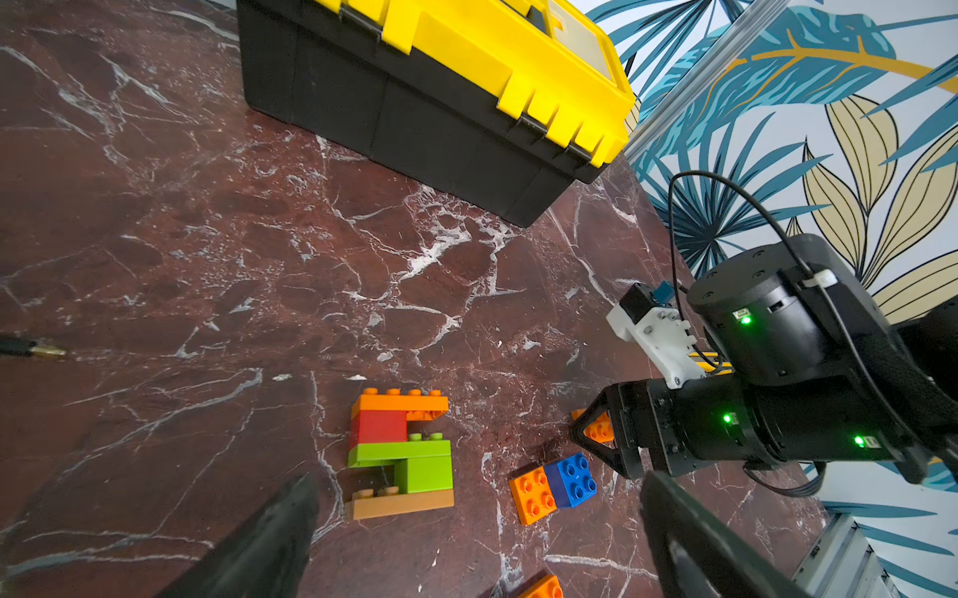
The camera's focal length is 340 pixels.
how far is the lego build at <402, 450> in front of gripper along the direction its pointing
9.2 centimetres

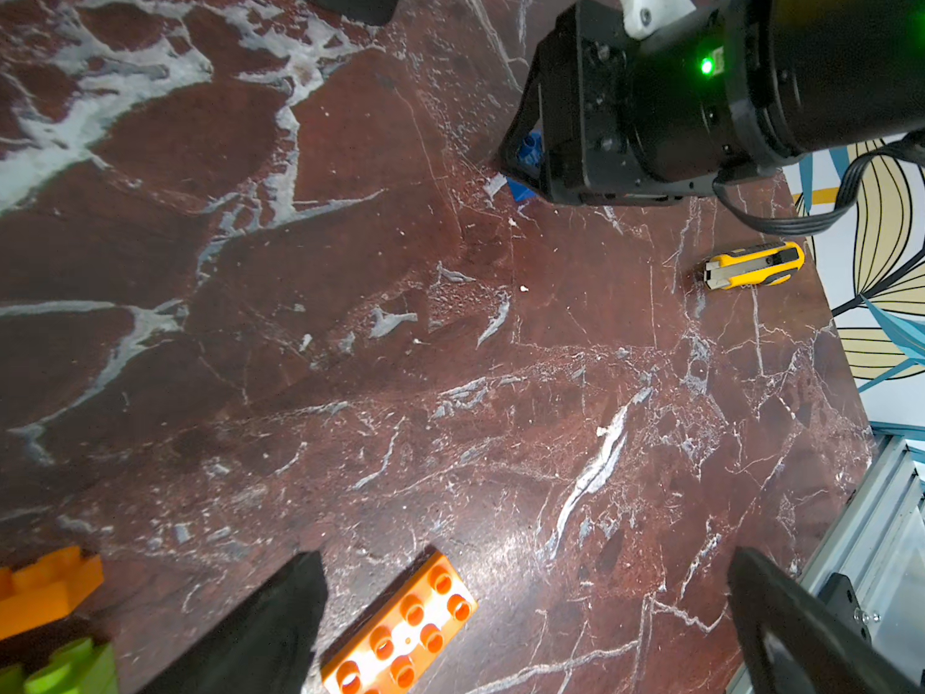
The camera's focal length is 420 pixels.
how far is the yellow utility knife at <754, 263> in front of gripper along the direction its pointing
30.0 centimetres

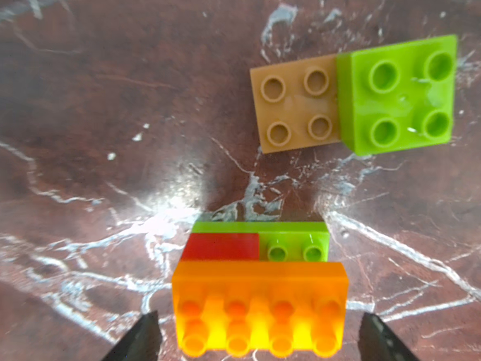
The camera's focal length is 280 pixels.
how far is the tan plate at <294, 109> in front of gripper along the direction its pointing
4.5 centimetres

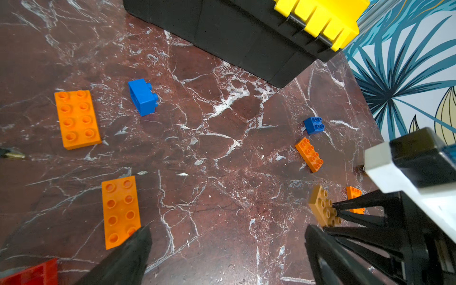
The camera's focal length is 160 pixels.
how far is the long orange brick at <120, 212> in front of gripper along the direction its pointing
5.9 centimetres

